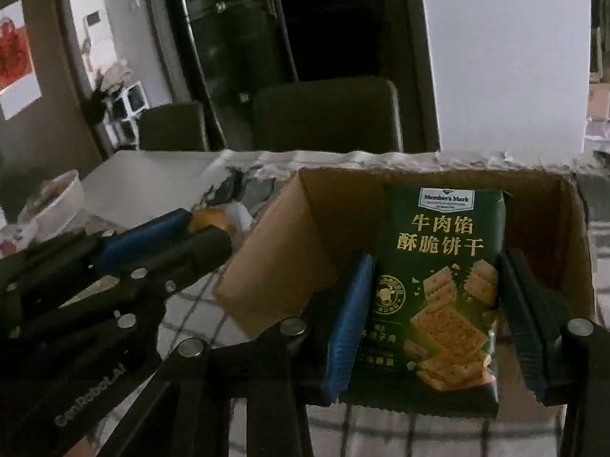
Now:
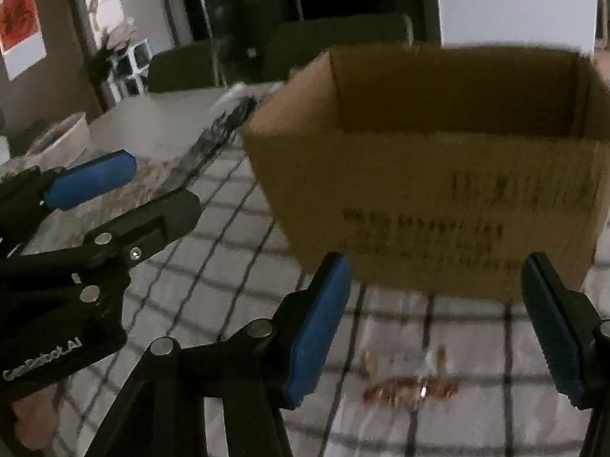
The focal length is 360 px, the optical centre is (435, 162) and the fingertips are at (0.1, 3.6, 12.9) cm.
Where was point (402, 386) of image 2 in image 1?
out of view
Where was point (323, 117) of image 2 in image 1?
[299, 238]
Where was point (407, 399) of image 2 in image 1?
out of view
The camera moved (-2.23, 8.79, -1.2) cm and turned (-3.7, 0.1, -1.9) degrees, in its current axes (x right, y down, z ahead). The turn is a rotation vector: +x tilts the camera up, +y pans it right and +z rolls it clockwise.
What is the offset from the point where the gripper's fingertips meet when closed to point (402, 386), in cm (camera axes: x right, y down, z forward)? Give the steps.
Same point in image 1: out of view, so can't triangulate
Depth ≈ 19.7 cm
Right of the camera ≈ -2.1 cm
Down from the camera ≈ 14.3 cm
Offset = (right, down, depth) − fingertips = (-2.1, 14.3, 19.7) − (0.1, 3.6, 12.9) = (-2.2, 10.7, 6.8) cm
Would the fingertips close on that exact spot? no
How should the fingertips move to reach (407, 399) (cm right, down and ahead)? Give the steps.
Same point in image 1: out of view, so can't triangulate
Depth ≈ 19.1 cm
Right of the camera ≈ -1.8 cm
Down from the camera ≈ 15.0 cm
Offset = (right, down, depth) − fingertips = (-1.8, 15.0, 19.1) − (0.1, 3.6, 12.9) = (-1.9, 11.4, 6.2) cm
Would the fingertips close on that exact spot? no
